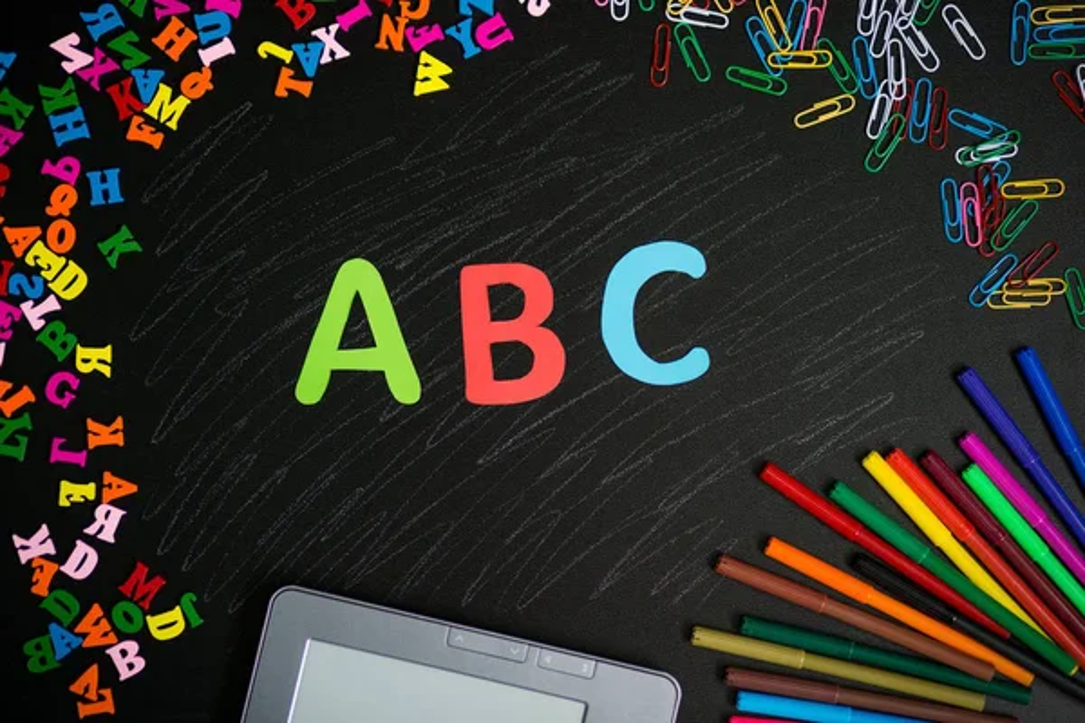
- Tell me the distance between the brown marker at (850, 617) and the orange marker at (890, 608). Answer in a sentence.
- The 3D distance between the brown marker at (850, 617) and the orange marker at (890, 608) comes to 1.9 centimeters.
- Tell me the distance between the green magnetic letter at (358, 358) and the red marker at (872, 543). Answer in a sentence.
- The 3D distance between the green magnetic letter at (358, 358) and the red marker at (872, 543) comes to 24.6 centimeters.
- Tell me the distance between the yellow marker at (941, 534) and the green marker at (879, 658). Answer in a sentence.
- The 3D distance between the yellow marker at (941, 534) and the green marker at (879, 658) comes to 6.3 centimeters.
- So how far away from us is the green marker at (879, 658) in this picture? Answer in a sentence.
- From where the picture was taken, the green marker at (879, 658) is about 84.6 centimeters away.
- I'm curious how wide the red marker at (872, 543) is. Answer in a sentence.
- The true width of the red marker at (872, 543) is 0.8 centimeters.
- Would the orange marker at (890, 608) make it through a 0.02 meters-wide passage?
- yes
